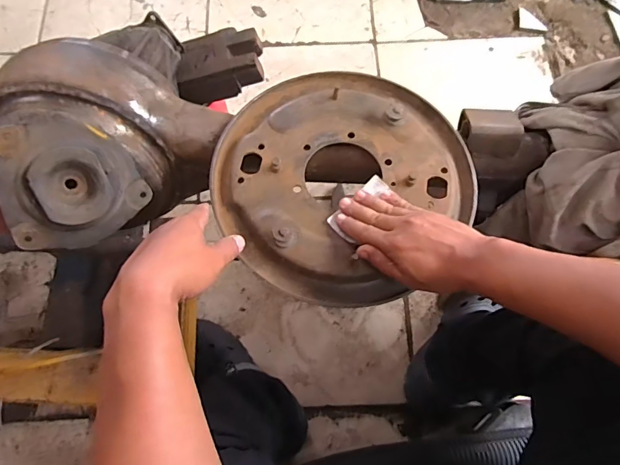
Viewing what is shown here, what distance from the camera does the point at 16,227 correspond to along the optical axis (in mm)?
428

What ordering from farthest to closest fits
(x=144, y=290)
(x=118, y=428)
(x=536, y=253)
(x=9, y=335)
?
1. (x=9, y=335)
2. (x=536, y=253)
3. (x=144, y=290)
4. (x=118, y=428)

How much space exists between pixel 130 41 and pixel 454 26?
756 millimetres

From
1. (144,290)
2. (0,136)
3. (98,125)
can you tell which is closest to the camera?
(144,290)

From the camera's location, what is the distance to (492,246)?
1.238ft

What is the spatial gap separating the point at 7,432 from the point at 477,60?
118.2 cm

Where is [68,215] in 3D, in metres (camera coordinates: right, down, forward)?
(-0.249, -0.017, 0.441)

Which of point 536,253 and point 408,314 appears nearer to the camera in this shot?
point 536,253

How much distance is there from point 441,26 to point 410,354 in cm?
76.9

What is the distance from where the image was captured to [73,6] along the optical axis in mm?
1004

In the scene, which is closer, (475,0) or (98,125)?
(98,125)

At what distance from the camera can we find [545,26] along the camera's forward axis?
100.4 centimetres

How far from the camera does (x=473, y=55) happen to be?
99.6cm

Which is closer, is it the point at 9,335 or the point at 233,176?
the point at 233,176

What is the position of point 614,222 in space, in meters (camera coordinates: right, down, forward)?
(0.350, -0.011, 0.491)

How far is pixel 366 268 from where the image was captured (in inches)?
17.81

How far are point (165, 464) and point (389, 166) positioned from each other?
379 millimetres

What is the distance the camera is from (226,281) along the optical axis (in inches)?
32.41

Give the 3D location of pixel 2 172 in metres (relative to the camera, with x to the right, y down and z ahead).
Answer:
(-0.297, -0.058, 0.412)

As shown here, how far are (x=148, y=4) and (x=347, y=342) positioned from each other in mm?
905

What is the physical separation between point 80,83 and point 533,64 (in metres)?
0.94

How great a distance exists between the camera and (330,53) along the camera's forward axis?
99.7 centimetres

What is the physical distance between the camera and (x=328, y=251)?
0.45 m
